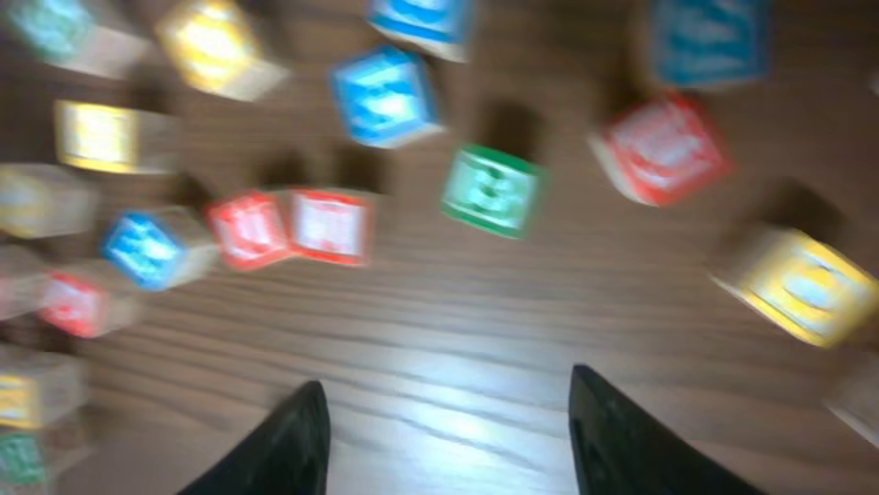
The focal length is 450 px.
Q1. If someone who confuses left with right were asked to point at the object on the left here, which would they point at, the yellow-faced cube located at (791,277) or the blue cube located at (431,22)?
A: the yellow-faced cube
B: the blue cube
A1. A

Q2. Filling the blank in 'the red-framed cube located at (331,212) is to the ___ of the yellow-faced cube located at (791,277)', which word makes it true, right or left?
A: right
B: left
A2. B

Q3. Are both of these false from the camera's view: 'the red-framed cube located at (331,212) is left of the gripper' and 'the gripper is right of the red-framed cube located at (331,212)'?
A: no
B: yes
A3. A

